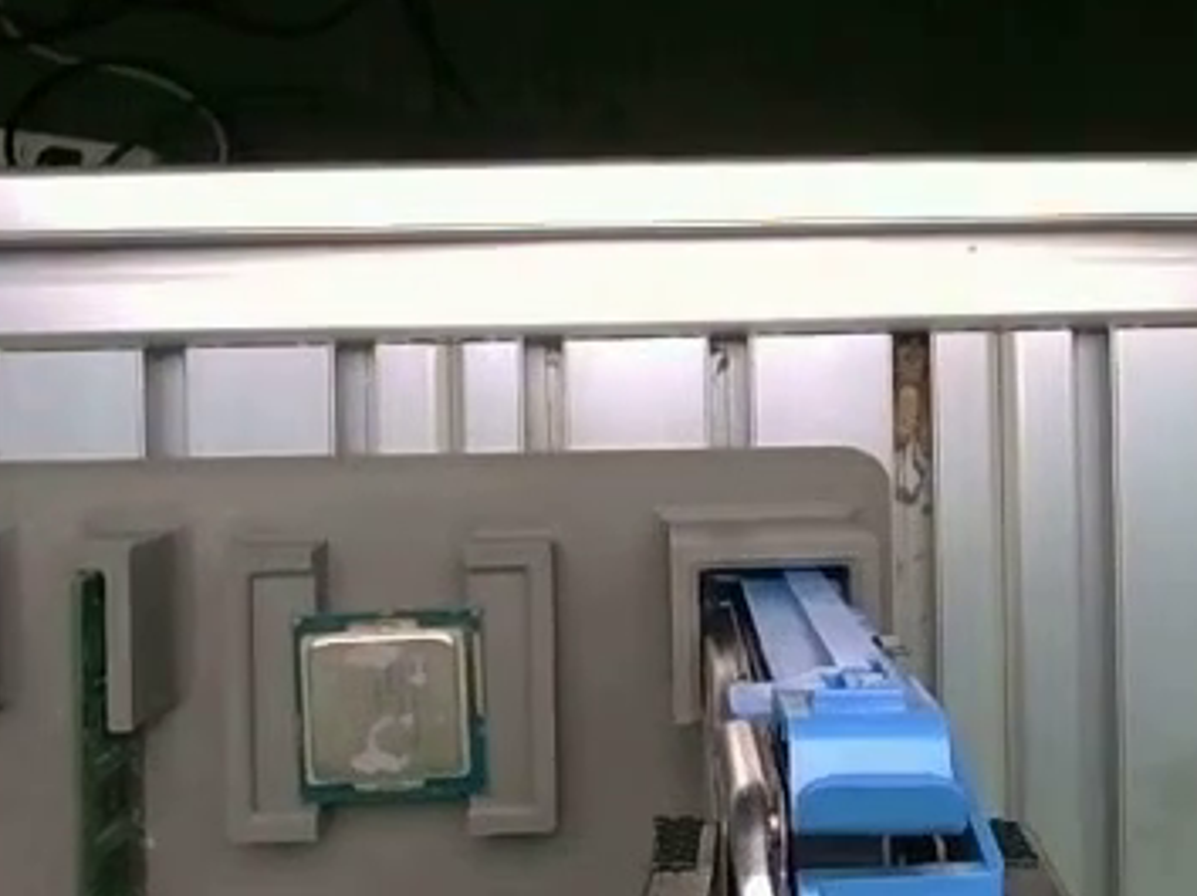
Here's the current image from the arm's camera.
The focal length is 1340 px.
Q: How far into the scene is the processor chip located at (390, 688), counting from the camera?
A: Around 26.3 centimeters
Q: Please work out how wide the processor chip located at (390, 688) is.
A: Around 3.4 centimeters
